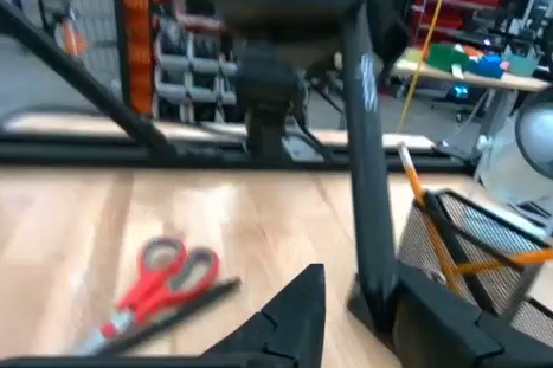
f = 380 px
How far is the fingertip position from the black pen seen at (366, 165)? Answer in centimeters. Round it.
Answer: The black pen seen at (366, 165) is 3 centimeters away.
